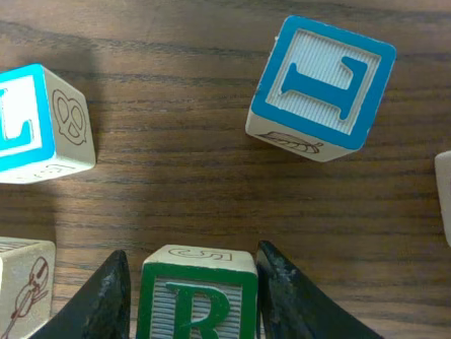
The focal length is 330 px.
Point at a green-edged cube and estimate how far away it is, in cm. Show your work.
Location: (199, 279)
Endpoints: (141, 292), (256, 292)
Size in pixels = 256 - 141 = 115 px
True size: about 2.9 cm
Distance = focal length * true size / size in pixels = 330 * 2.9 / 115 = 8.3 cm
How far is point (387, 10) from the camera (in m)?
0.12
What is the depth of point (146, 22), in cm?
12.8
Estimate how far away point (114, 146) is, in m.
0.12
